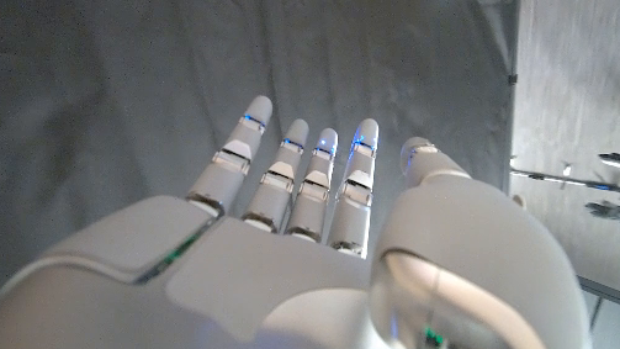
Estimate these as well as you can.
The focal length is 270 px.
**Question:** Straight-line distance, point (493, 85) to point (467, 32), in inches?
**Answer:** 7.7

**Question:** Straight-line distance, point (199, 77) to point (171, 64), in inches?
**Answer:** 1.2

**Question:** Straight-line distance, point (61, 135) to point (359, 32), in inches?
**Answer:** 17.1

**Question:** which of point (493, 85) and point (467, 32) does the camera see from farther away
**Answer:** point (493, 85)

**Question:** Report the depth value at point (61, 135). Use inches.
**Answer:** 11.0

